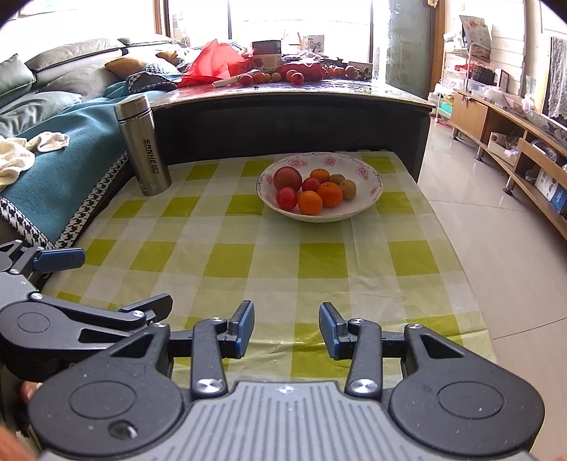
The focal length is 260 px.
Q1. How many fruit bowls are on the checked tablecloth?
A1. Just one.

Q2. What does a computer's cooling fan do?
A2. It moves air to carry heat away from the computer's parts.

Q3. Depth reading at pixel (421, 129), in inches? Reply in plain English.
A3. Roughly 17.8 in.

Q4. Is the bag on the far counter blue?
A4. No, it's red.

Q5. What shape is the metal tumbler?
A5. It is a tall cylinder.

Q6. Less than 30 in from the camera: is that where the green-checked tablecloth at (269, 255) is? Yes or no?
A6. yes

